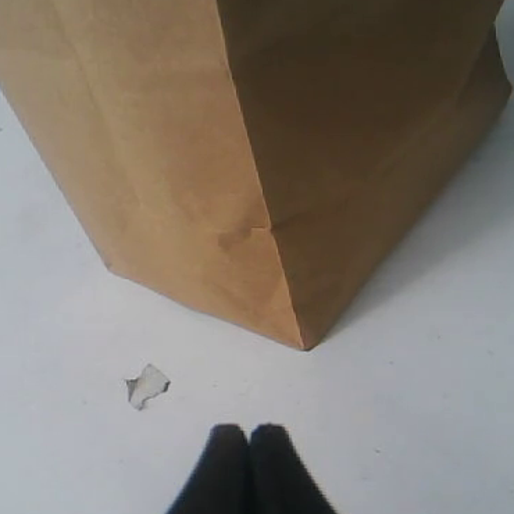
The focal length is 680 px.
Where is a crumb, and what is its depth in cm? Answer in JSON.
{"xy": [146, 388], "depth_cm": 32.0}
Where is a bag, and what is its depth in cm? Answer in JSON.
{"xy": [254, 129], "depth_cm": 22.4}
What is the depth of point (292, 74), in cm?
22.2
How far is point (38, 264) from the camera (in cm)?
41.3
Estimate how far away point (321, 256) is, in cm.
28.6
